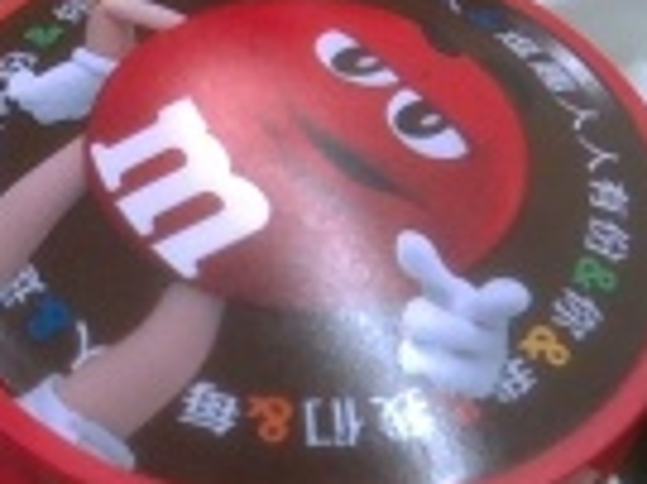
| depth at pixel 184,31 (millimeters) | 94 |
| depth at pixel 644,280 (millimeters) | 86 |
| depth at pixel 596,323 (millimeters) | 83 |
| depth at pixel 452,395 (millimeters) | 76 |
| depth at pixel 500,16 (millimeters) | 104 |
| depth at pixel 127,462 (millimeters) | 69 |
